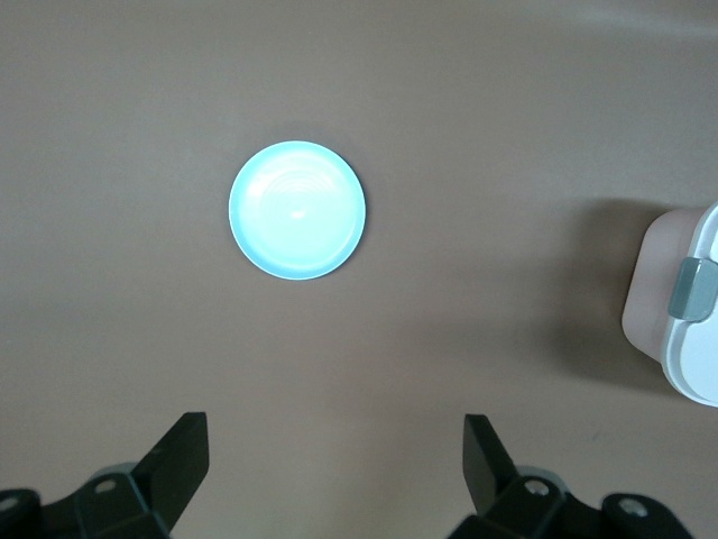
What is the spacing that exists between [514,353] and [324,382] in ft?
0.903

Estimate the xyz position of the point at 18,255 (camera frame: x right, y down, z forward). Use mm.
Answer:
(-501, -28, 627)

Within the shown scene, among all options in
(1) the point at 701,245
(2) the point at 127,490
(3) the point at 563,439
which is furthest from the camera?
(3) the point at 563,439

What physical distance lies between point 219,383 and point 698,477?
0.714 meters

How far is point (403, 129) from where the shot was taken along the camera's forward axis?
58.2 centimetres

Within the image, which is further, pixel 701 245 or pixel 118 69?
pixel 118 69

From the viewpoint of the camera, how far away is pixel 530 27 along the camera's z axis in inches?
22.02

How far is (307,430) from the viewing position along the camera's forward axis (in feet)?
2.115

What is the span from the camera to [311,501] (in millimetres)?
660

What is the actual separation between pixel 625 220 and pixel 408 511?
0.523 metres

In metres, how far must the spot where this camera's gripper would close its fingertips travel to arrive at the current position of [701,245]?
0.462

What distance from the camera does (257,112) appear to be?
58.7 cm

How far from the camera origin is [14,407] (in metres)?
0.659

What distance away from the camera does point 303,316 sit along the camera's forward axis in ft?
2.041

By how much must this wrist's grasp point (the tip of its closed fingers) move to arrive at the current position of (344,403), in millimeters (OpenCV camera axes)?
(-16, 127, 473)

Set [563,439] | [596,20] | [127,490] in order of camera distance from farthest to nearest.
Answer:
1. [563,439]
2. [596,20]
3. [127,490]

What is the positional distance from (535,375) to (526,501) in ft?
1.863

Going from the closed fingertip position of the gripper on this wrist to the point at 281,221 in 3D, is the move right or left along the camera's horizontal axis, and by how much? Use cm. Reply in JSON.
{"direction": "left", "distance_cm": 10.2}

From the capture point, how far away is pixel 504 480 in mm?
114

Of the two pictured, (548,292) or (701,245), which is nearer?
(701,245)

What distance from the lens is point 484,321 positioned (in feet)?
2.010

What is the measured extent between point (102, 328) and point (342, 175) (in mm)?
419

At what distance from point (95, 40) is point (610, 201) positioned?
0.730 m

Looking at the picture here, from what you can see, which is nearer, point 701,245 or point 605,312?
point 701,245

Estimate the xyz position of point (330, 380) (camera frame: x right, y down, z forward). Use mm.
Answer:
(-47, 154, 633)

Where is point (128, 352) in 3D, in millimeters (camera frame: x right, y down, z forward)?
(-347, 115, 640)

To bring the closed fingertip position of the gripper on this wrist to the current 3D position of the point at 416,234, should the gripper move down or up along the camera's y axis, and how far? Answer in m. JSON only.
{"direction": "up", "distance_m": 0.118}
